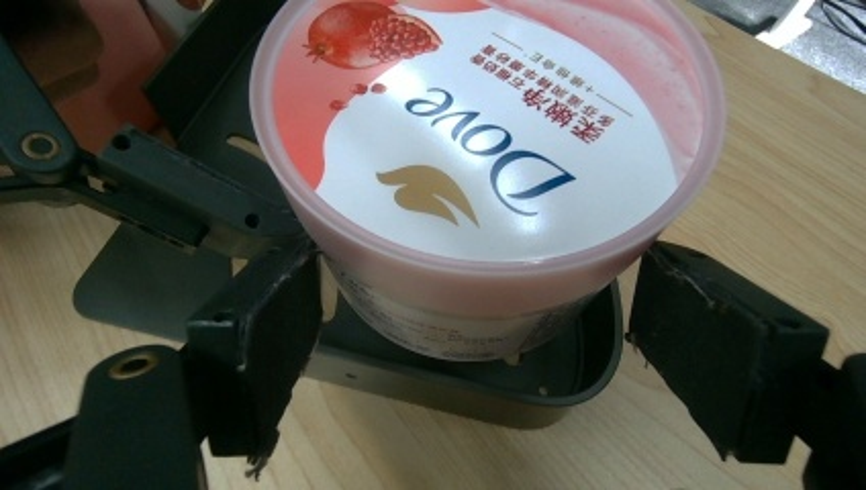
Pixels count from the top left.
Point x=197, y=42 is 3.2 cm above the table.
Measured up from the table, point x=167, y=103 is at 2.2 cm.
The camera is 18.0 cm above the table.
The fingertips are 8.1 cm off the table.
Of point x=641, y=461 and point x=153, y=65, point x=153, y=65 is higher.
